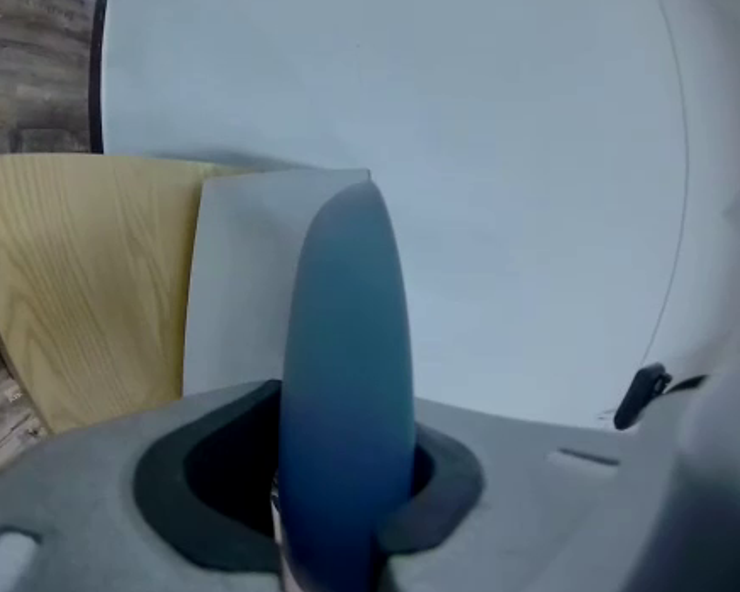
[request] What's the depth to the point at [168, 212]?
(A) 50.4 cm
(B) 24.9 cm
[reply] B
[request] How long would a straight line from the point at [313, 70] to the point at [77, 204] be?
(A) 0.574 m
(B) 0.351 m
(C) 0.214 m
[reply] A
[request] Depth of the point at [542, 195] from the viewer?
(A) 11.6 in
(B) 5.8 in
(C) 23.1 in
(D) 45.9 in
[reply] C
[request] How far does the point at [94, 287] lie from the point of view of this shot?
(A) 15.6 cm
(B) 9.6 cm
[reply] A
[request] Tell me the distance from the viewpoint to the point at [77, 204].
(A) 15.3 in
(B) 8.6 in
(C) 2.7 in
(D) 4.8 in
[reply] D
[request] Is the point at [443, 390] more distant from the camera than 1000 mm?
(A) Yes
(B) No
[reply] B
